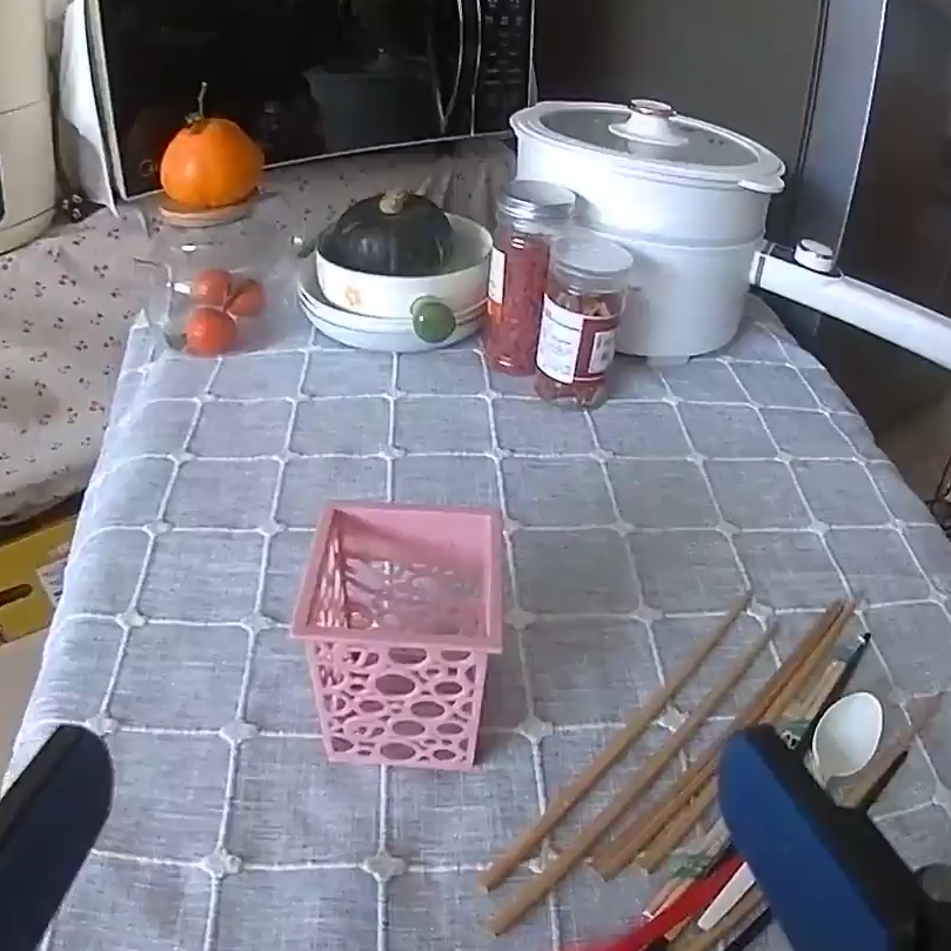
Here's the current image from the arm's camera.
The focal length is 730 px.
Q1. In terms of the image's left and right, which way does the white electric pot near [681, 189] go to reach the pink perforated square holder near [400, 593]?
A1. left

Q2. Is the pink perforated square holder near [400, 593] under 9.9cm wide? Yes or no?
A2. Yes

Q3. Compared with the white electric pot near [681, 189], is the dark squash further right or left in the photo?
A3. left

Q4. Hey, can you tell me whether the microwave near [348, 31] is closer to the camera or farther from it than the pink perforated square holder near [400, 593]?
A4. farther

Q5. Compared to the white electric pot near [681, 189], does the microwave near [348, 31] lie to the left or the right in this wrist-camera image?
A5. left

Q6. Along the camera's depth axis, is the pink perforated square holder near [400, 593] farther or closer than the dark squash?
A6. closer

